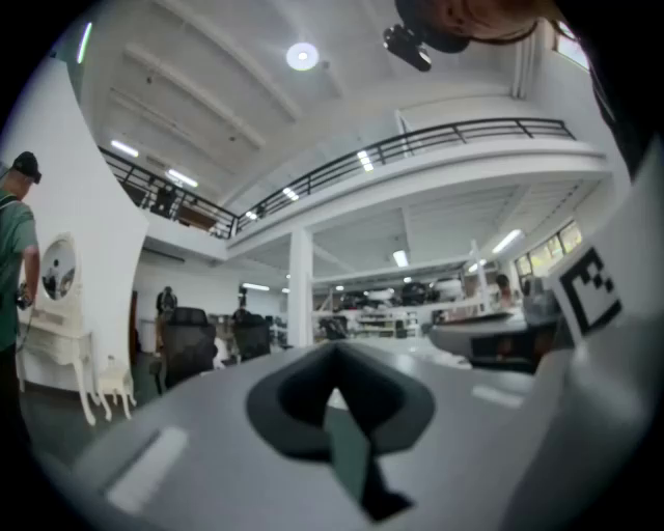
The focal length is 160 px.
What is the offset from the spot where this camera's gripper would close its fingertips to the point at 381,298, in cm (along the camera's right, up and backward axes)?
(49.1, -28.6, -149.5)

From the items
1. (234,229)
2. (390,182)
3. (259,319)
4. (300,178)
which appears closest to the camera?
(390,182)

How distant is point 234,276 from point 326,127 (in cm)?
493.6

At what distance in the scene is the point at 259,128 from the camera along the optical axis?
352.7 cm

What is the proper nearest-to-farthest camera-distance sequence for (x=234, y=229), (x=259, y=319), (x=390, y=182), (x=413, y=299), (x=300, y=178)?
(x=413, y=299), (x=390, y=182), (x=259, y=319), (x=300, y=178), (x=234, y=229)

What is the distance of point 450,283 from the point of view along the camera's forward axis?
1.314 m

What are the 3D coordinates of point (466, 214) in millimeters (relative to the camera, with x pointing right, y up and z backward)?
(2306, 912, -2184)

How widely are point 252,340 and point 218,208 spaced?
343.9 centimetres

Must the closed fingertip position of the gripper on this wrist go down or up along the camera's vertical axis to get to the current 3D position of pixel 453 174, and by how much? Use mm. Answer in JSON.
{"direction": "up", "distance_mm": 1065}

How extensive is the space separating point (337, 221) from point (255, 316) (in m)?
1.711

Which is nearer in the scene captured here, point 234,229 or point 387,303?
point 387,303

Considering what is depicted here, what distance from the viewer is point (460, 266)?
159.9 cm

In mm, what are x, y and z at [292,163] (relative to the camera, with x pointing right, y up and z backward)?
(-1415, 3469, -4623)

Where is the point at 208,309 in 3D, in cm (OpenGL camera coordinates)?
(-350.7, -120.9, -358.9)

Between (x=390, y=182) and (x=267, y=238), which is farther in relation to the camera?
(x=267, y=238)

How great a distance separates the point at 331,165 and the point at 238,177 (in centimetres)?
417.9

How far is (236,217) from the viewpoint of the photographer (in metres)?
3.714

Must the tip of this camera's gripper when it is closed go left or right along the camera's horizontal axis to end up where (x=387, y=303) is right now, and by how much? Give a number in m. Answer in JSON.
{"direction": "right", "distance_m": 0.548}

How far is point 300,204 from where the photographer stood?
87.38 inches

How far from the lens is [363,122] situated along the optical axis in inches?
99.32

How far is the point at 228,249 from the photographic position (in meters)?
3.309

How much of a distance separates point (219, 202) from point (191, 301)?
3952mm

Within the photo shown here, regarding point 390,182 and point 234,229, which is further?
point 234,229

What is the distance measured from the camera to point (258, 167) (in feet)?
13.069

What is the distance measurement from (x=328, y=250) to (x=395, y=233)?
1.583 metres

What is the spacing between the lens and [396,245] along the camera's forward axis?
3448 millimetres

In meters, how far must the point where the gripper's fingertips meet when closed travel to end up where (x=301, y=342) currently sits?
1.935
